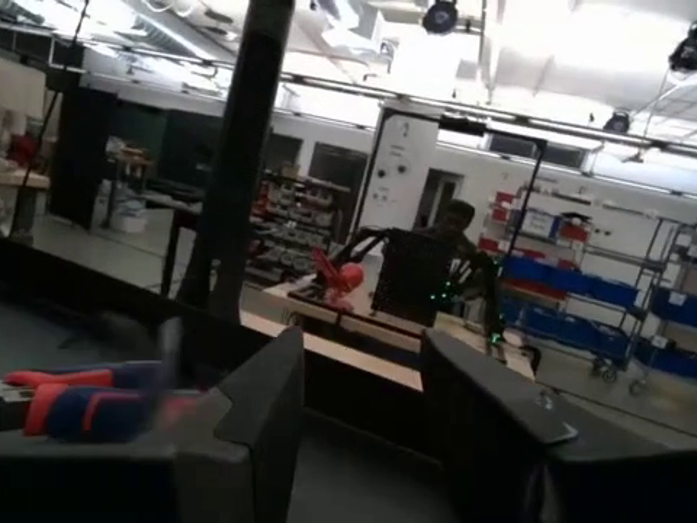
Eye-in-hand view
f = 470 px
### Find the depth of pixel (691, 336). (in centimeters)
I'd estimate 447.4 cm.

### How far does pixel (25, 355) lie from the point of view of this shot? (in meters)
Roughly 0.281 m.

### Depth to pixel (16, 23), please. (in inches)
192.9 in from the camera.

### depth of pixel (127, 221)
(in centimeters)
Somewhere near 512.3 cm.

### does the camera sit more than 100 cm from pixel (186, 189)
Yes.

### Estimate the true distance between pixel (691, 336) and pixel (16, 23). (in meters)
It comes to 7.537 m.

